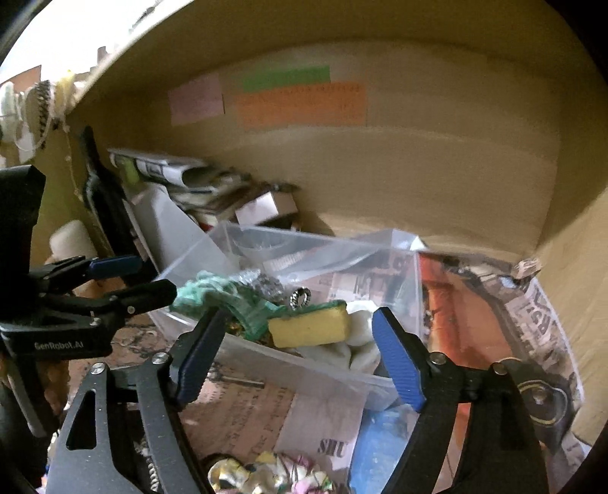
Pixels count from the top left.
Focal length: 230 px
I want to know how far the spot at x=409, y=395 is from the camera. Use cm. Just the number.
6.4

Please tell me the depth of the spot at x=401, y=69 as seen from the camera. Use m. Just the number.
0.211

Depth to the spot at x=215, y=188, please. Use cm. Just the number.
32.2

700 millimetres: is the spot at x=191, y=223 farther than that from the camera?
No.

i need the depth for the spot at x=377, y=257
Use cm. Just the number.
26.7

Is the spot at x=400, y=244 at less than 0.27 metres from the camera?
No.

